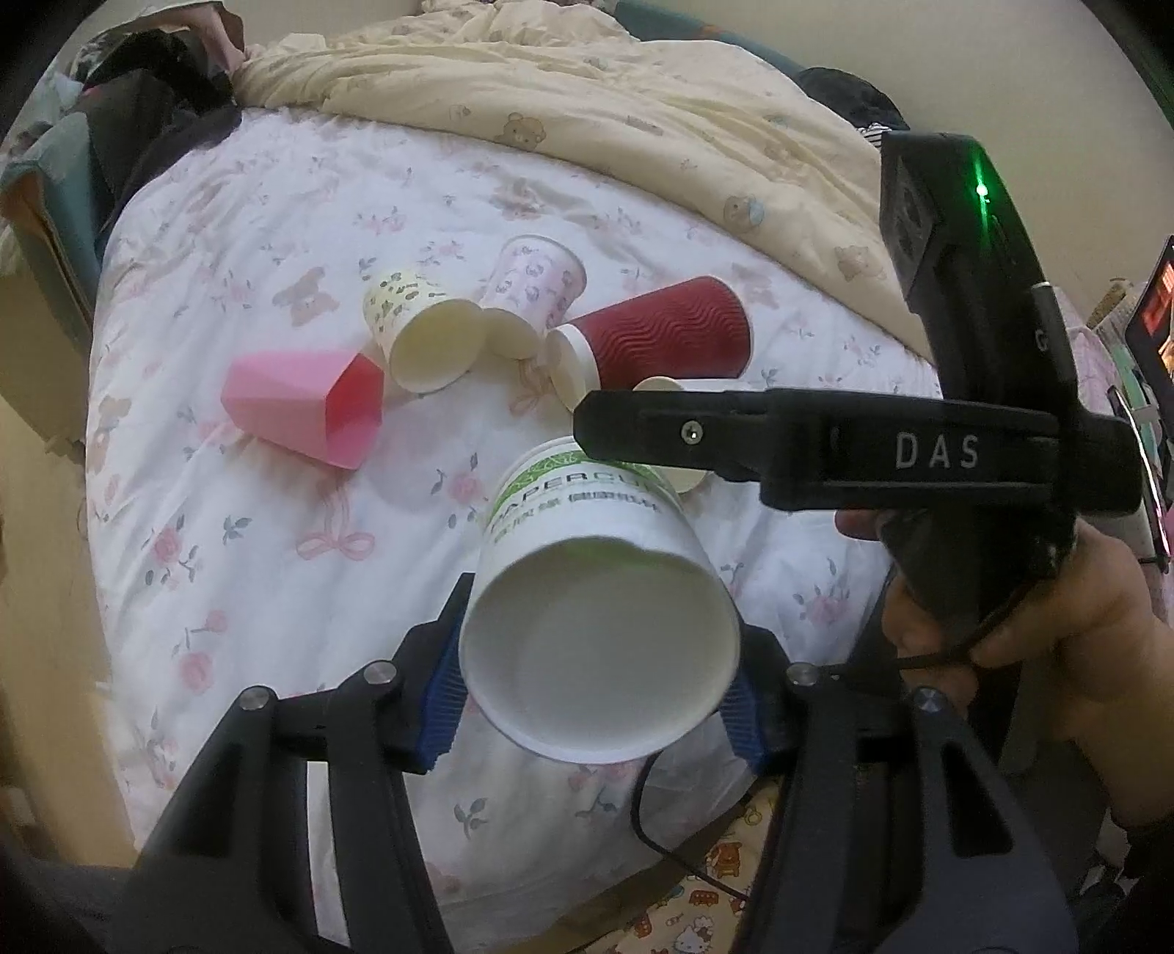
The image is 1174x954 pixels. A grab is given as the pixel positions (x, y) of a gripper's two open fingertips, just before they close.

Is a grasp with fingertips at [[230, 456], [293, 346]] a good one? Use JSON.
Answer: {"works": true}

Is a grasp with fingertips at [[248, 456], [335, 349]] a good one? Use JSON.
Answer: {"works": true}

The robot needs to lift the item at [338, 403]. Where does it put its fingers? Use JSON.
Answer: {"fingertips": [[255, 465], [321, 346]]}

